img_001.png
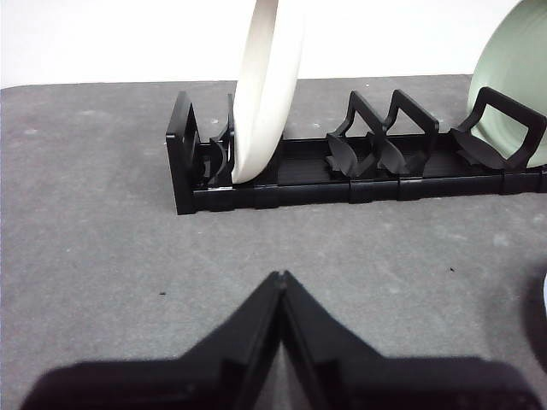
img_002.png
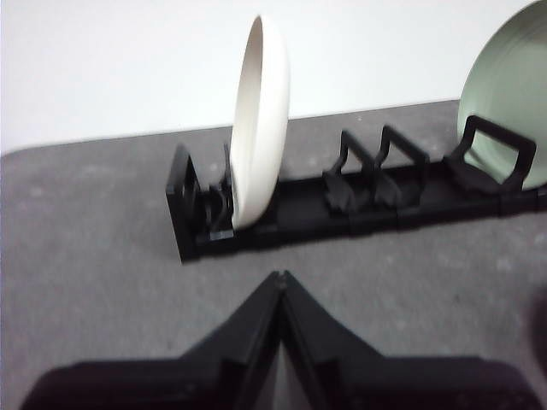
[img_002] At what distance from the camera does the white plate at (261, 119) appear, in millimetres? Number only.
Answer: 281
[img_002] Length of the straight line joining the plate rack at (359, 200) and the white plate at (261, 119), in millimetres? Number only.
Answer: 160
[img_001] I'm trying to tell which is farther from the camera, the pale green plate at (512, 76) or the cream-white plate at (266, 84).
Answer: pale green plate
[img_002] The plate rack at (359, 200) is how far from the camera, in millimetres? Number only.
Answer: 396
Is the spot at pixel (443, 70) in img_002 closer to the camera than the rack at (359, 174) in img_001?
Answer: no
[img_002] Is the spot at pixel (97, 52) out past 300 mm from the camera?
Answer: yes
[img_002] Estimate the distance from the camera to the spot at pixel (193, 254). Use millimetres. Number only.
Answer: 361
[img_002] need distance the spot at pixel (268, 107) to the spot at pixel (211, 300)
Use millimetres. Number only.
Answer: 161
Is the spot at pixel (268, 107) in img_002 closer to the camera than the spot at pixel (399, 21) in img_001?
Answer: yes
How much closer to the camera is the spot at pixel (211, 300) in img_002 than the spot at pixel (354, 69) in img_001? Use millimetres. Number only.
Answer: 407
